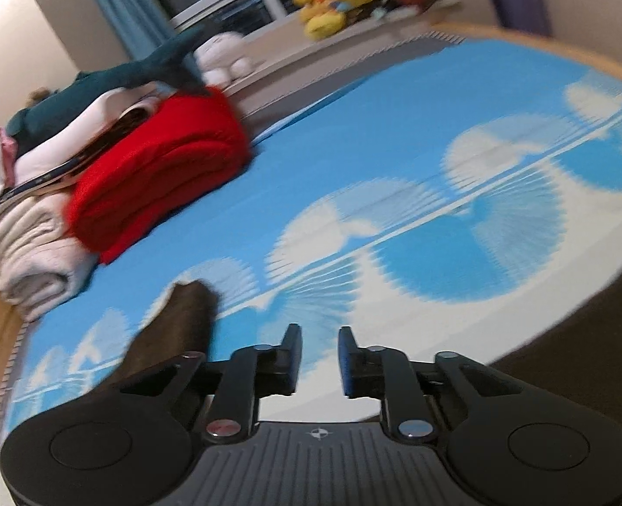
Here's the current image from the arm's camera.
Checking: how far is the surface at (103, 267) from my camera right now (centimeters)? 91.4 cm from the camera.
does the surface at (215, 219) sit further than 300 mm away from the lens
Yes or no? Yes.
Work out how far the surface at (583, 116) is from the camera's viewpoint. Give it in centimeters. Approximately 38.3 cm.
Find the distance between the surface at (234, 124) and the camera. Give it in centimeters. 81.5 cm.
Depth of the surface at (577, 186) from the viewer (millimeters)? 322 mm.
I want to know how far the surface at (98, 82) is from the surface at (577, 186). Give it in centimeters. Just about 120.5 cm.
